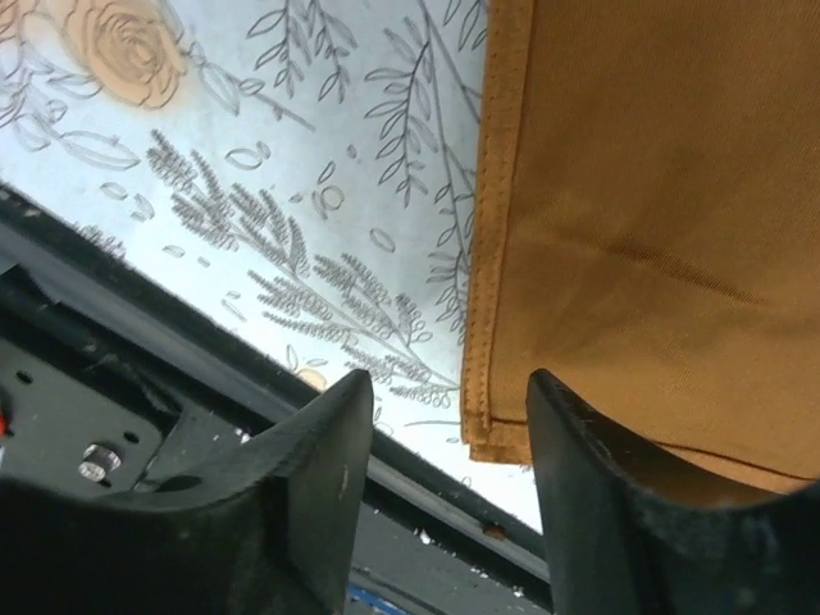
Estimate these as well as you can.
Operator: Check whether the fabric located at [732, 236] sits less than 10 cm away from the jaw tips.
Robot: yes
